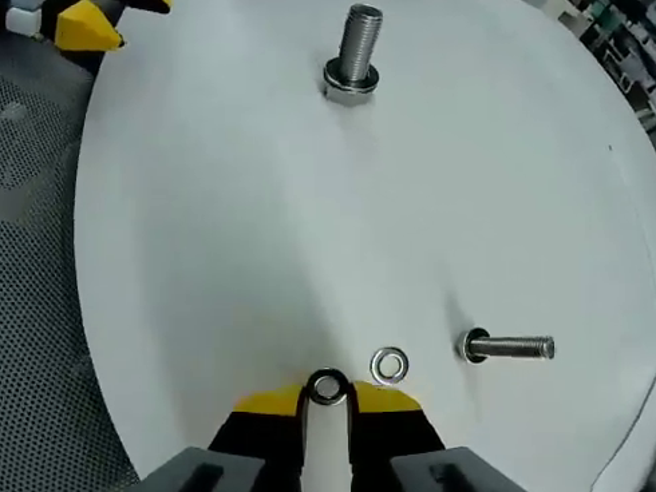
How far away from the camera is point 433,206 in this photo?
0.159m

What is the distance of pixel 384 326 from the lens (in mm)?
136

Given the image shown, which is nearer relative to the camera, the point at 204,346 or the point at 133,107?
the point at 204,346

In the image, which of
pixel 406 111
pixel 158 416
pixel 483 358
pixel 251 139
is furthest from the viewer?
pixel 406 111

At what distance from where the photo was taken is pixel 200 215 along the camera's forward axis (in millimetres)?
141

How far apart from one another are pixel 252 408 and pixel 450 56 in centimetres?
31.4

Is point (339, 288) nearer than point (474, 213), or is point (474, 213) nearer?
point (339, 288)

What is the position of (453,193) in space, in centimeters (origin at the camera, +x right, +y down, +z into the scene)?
(7.9, -3.4, 16.3)

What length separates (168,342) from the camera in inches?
4.73

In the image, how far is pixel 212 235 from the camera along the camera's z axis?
13.8 centimetres

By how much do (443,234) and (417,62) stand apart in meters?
0.163

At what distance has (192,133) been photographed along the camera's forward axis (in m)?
0.155

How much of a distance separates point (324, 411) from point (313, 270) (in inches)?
2.79

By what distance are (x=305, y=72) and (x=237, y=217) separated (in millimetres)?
123

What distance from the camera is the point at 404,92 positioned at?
0.185 meters

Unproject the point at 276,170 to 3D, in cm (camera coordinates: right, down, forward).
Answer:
(-2.8, -4.3, 15.3)

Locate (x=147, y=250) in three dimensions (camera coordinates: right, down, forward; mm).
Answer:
(-98, 1, 132)

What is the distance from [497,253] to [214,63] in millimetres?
246

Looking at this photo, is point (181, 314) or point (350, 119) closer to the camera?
point (181, 314)

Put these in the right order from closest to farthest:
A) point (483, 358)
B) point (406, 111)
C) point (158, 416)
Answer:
1. point (158, 416)
2. point (483, 358)
3. point (406, 111)

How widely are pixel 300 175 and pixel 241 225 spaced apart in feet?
0.140

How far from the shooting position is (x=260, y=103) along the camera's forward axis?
0.167 metres

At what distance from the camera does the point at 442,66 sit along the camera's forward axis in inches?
8.12
